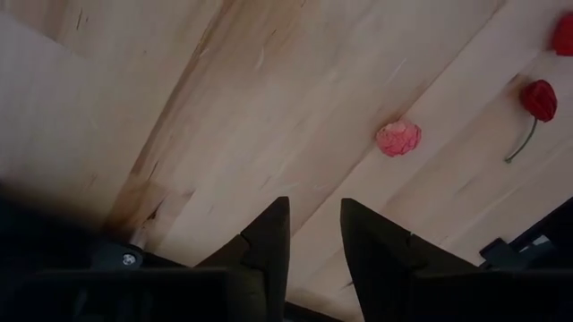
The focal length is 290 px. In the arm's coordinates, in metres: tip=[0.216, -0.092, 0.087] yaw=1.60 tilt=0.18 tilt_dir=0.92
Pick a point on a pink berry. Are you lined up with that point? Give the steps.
Pink berry: pixel (397, 139)
Where the gripper would land: (283, 127)
Gap right in the picture ≈ 0.075 m
Gap up in the picture ≈ -0.005 m
Picture right, in the arm's axes = (cos(yaw), sin(yaw)) = (cos(1.60), sin(1.60)) = (-0.029, 1.000)
Picture up, in the arm's axes = (-sin(yaw), cos(yaw)) = (-1.000, -0.029)
Move = gap right × picture right + gap up × picture up = 0.075 × (-0.029, 1.000) + (-0.005) × (-1.000, -0.029) = (0.003, 0.075) m
Goal = tip + move = (0.216, -0.092) + (0.003, 0.075) = (0.219, -0.017) m
Distance to move = √(0.003² + 0.075²) = 0.075 m
Lined up (within 0.02 m)? 0.075 ≥ 0.02, so no
